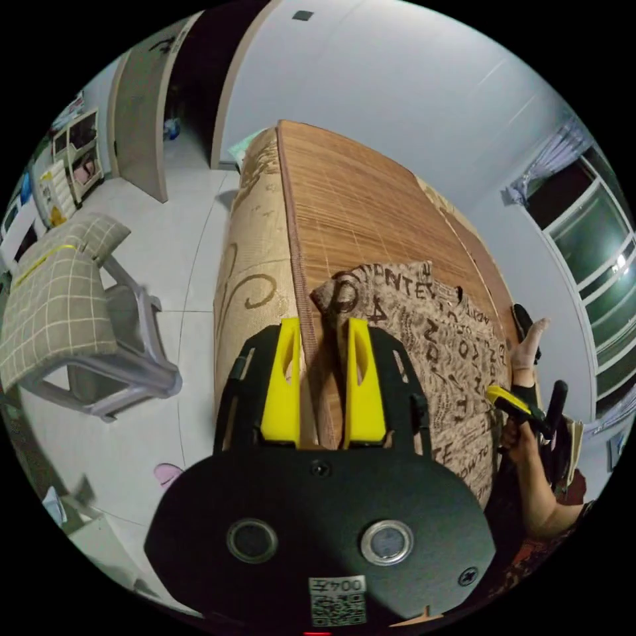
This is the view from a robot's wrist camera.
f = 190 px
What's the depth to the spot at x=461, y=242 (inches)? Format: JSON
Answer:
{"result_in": 28.1}
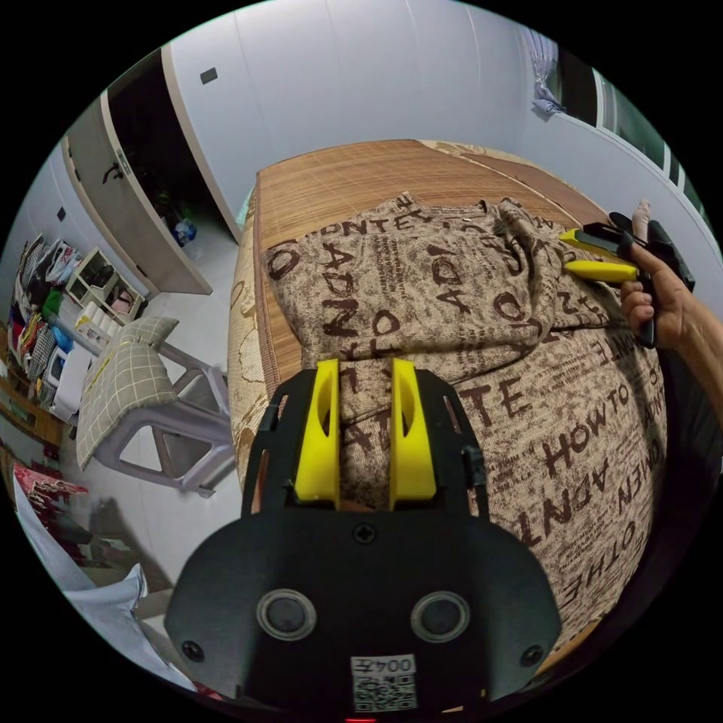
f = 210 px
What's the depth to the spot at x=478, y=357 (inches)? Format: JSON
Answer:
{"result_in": 7.2}
